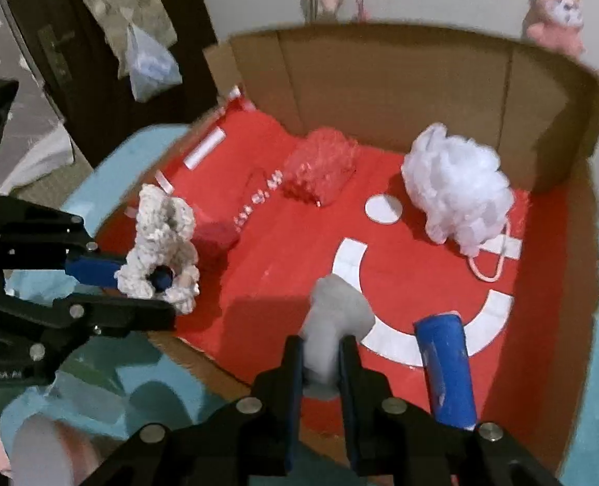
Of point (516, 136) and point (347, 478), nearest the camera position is point (347, 478).
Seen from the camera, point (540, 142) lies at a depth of 19.7 cm.
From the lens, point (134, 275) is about 13.8 cm away.
